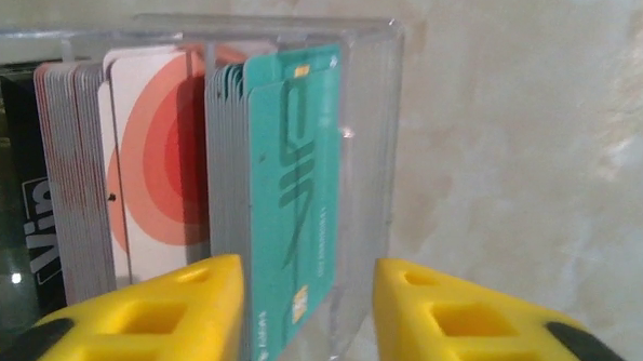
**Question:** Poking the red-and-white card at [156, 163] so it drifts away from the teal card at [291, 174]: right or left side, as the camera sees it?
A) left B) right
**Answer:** B)

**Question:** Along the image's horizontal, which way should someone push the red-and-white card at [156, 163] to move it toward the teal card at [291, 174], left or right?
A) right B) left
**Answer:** A)

